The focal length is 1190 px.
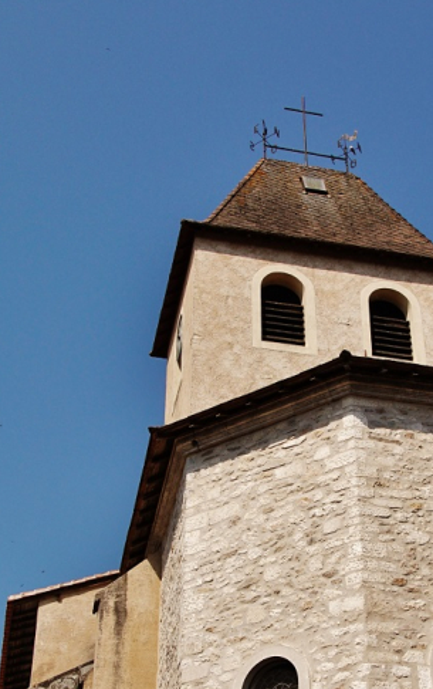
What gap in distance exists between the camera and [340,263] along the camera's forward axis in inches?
713

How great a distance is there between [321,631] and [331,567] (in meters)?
0.71

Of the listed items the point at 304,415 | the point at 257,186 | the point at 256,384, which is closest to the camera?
the point at 304,415

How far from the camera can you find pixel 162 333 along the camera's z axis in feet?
65.3

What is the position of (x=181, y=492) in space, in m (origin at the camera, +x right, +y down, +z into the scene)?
(-0.44, 1.83, 14.73)

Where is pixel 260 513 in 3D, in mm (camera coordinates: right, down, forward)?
(496, 1915, 13383)

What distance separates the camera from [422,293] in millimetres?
18067

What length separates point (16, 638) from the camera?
61.7ft

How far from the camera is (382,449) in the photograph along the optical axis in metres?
13.2

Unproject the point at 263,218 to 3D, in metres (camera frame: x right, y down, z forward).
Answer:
(0.76, -1.99, 19.16)

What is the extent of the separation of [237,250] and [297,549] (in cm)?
633

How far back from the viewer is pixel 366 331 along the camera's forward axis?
56.5 ft

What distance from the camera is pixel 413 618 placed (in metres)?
11.9

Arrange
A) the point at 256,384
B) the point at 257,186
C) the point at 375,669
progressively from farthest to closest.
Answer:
the point at 257,186
the point at 256,384
the point at 375,669

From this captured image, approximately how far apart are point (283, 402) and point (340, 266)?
472 centimetres

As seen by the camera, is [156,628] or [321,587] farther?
[156,628]

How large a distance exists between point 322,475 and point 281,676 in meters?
2.29

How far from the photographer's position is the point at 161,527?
1604 cm

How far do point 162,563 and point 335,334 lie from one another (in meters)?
4.11

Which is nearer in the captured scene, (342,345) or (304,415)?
(304,415)

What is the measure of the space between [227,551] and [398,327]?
5.64 meters

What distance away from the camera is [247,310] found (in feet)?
56.6

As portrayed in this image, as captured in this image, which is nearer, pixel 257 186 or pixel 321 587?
pixel 321 587
